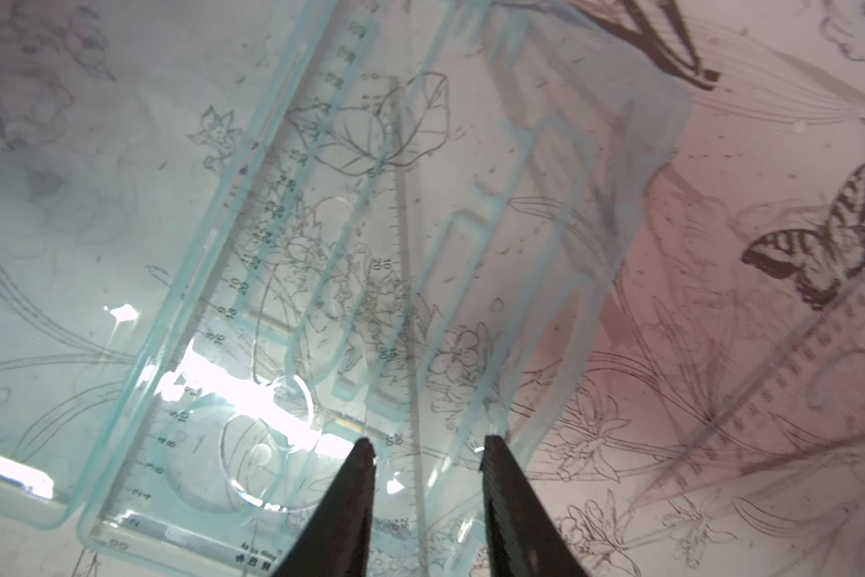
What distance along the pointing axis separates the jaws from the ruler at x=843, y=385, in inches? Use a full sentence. The along-axis distance from the fingertips to the ruler at x=843, y=385 works out to 3.0 in.
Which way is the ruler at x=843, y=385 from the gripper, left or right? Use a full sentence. The lateral correction needed for the ruler at x=843, y=385 is to the right.
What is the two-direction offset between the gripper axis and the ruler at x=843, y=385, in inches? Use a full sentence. In the gripper frame, pointing the fingers straight at the ruler at x=843, y=385 calls for a shift of 8.5 in right and 2.0 in down.
